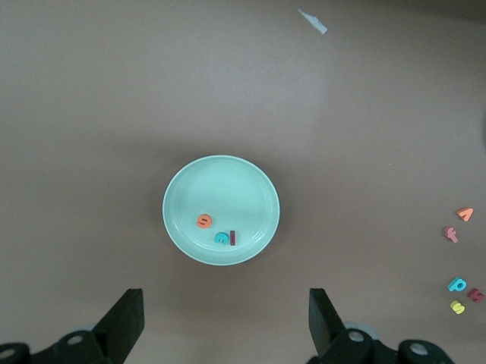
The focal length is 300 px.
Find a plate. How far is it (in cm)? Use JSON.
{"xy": [223, 187], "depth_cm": 51.1}
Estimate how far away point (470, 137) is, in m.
0.508
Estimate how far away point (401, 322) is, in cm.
59.5
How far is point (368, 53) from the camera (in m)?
0.469
